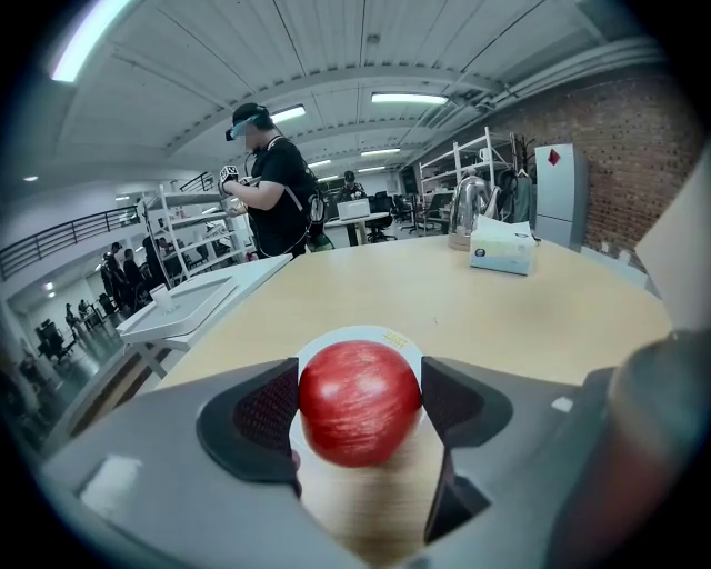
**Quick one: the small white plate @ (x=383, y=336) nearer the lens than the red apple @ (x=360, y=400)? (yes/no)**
no

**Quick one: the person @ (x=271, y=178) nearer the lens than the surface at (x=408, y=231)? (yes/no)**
yes

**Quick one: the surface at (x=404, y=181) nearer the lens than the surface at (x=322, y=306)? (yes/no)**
no

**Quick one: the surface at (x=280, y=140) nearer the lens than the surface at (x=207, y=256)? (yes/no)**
yes

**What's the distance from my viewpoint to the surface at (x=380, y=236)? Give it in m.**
The camera is 3.91m from the surface at (x=380, y=236).

